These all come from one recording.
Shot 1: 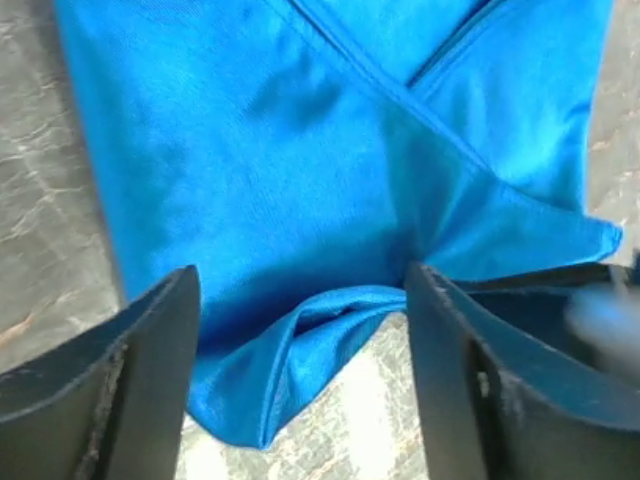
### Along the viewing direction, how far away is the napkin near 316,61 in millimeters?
212 mm or so.

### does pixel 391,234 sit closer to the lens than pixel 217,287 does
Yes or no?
no

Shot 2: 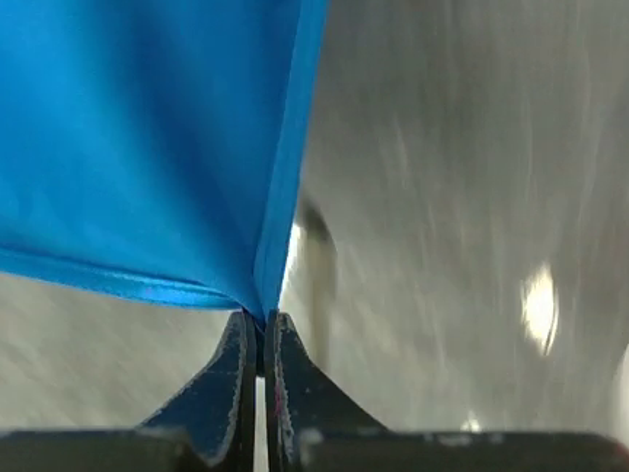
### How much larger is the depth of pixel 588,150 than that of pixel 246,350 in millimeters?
Pixel 588,150 sits 131 mm further back.

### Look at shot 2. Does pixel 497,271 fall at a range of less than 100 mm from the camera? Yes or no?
no

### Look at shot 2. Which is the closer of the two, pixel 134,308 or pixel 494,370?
Going with pixel 494,370.

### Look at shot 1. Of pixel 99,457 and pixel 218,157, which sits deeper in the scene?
Pixel 218,157 is further away.

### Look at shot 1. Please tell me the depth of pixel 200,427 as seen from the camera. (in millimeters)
221 mm.

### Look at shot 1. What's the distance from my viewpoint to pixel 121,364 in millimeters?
89 mm from the camera.

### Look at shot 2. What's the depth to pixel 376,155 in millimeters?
Roughly 270 mm.

